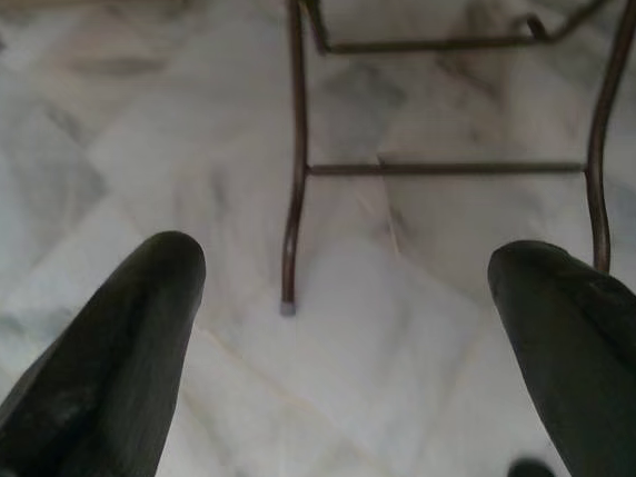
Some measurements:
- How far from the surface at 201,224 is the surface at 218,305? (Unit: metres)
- about 0.160 m
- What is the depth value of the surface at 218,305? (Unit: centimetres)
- about 75.2 cm
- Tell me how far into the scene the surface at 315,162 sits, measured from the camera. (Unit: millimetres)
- about 832 mm
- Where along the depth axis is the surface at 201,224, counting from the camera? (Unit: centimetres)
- about 81.8 cm
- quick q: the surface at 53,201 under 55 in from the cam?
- yep
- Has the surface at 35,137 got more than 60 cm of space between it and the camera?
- yep
